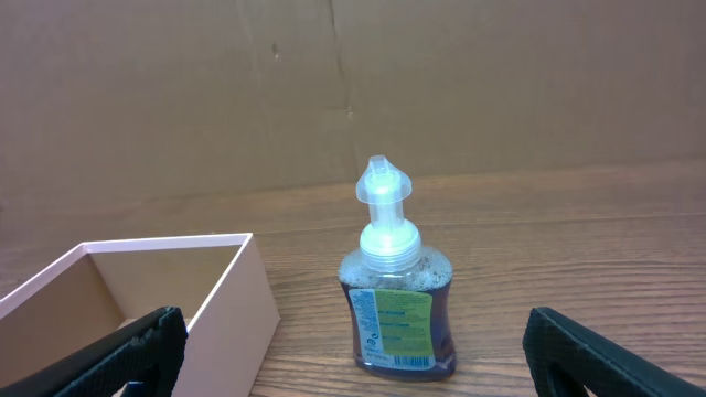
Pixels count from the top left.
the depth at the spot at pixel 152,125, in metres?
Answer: roughly 0.645 metres
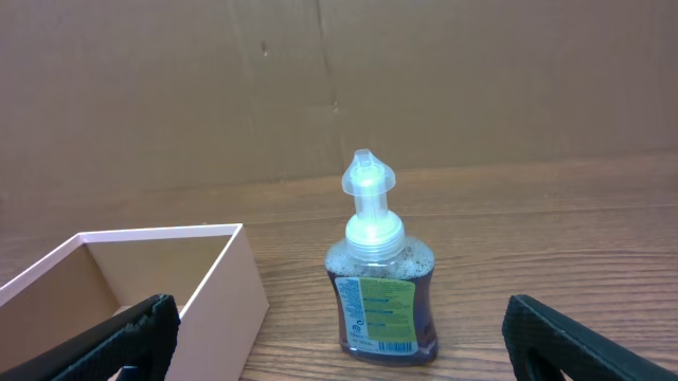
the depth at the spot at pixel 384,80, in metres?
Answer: roughly 0.552 metres
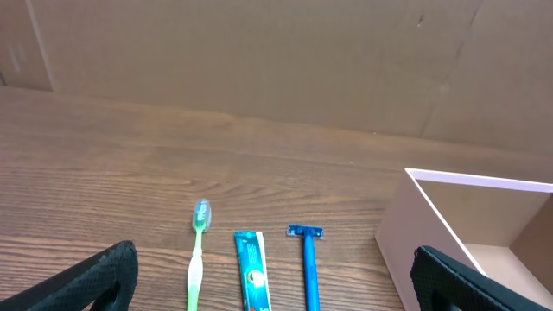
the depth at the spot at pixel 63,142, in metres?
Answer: roughly 0.429 metres
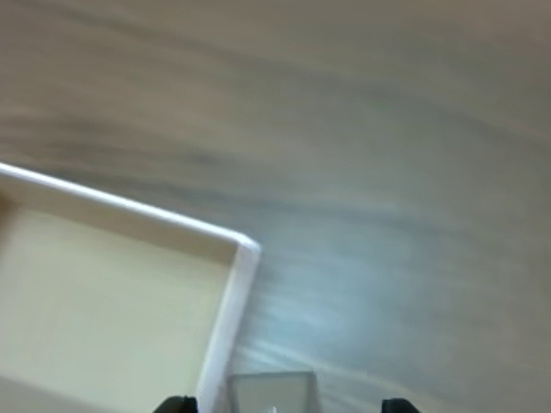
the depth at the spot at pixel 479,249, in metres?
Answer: roughly 0.387 metres
